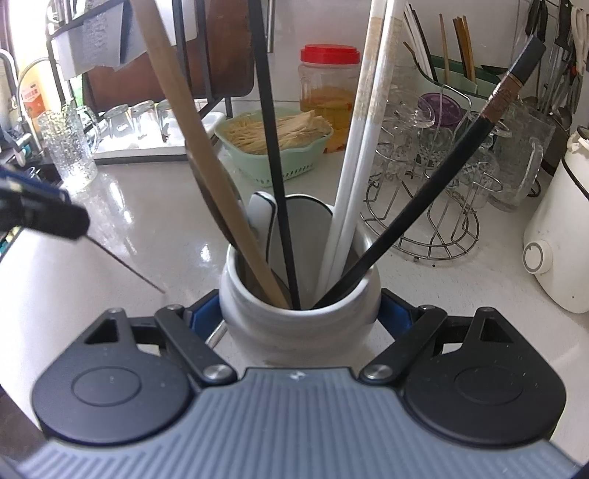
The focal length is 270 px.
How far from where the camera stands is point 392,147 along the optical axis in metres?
0.297

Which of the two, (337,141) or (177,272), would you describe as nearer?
(177,272)

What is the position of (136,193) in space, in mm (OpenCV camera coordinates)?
(-248, -51, 362)

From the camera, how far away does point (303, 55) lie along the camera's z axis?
0.357 m

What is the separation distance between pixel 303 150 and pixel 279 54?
239 mm

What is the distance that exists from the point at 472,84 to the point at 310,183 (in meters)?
0.299

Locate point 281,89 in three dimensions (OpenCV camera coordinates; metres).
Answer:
(-0.034, -0.263, 0.474)

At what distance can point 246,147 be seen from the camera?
1.122 feet

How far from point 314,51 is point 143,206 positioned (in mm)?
334

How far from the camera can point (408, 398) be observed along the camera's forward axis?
0.045m

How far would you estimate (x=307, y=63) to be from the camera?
1.172 ft

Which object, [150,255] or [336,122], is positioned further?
[336,122]

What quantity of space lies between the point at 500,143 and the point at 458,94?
9.8cm

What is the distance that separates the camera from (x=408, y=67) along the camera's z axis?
1.148 ft

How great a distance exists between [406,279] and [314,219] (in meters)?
0.180

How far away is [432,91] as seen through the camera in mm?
323

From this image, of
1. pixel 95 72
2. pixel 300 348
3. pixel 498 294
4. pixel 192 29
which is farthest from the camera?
pixel 95 72

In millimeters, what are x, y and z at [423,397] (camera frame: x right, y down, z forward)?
(26, 35, 44)

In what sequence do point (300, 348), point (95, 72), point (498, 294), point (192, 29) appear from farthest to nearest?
point (95, 72) → point (192, 29) → point (498, 294) → point (300, 348)

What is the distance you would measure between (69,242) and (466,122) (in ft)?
1.795

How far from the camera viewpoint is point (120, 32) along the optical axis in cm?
26.6

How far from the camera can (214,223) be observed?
12.49 inches

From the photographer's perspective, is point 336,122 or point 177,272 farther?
point 336,122
